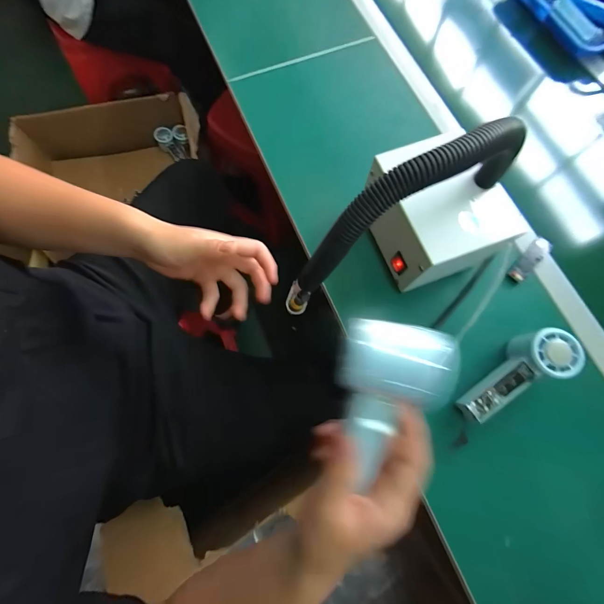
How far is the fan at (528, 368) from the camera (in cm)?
37.5
